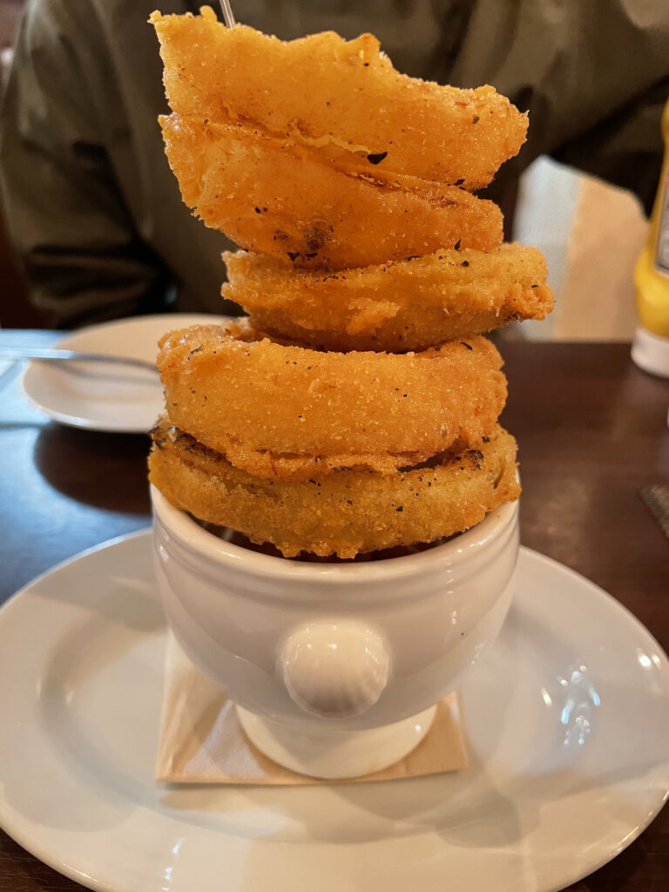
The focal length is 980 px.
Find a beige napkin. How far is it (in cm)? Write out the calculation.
Location: (239, 762)
Edge pixels: (161, 727), (463, 756)
Apparent size = sqrt((463 - 161)**2 + (756 - 727)**2) = 303 px
True size ~ 9.7 cm
Distance = focal length * true size / apparent size = 980 * 9.7 / 303 = 31.4 cm
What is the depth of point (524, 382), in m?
0.590
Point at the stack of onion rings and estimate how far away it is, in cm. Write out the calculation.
Location: (341, 294)
Edge pixels: (314, 36), (363, 549)
Apparent size = sqrt((363 - 314)**2 + (549 - 36)**2) = 515 px
True size ~ 14.1 cm
Distance = focal length * true size / apparent size = 980 * 14.1 / 515 = 26.8 cm
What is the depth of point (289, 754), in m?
0.303
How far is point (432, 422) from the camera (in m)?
0.263
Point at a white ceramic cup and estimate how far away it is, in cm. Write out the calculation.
Location: (334, 634)
Edge pixels: (173, 629), (494, 637)
Apparent size = sqrt((494 - 173)**2 + (637 - 629)**2) = 321 px
True size ~ 8.9 cm
Distance = focal length * true size / apparent size = 980 * 8.9 / 321 = 27.2 cm
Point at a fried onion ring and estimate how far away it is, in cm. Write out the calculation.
Location: (336, 98)
Edge pixels: (162, 50), (518, 149)
Apparent size = sqrt((518 - 162)**2 + (149 - 50)**2) = 370 px
True size ~ 9.8 cm
Distance = focal length * true size / apparent size = 980 * 9.8 / 370 = 26.0 cm
